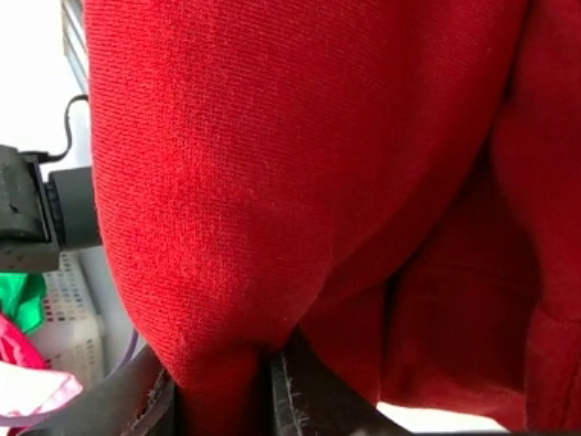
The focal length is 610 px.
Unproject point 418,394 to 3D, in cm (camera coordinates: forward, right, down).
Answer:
(16.3, 3.4, 4.8)

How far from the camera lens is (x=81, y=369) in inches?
31.21

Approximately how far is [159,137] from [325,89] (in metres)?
0.028

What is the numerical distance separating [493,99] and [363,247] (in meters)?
0.042

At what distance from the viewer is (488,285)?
15.0 cm

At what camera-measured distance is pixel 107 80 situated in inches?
3.70

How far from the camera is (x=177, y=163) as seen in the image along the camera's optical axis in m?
0.091

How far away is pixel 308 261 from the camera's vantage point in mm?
105

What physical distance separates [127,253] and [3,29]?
0.631 m

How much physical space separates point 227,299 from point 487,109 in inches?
2.88

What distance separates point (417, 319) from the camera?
0.521 ft

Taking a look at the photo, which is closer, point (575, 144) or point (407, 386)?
point (575, 144)

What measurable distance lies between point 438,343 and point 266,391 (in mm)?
80

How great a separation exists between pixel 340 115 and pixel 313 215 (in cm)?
1.7

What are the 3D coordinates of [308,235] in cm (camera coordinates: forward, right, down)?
(10.4, 0.3, 0.3)

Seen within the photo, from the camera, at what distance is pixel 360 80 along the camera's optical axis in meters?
0.102

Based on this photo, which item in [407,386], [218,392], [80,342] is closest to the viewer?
[218,392]

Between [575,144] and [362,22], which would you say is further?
[575,144]

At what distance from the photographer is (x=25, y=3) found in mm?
617

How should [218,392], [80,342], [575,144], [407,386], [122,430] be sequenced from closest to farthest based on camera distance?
[122,430]
[218,392]
[575,144]
[407,386]
[80,342]

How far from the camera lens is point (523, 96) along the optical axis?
135 millimetres

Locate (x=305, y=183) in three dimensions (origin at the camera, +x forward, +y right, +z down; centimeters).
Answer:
(10.1, 0.2, -0.6)
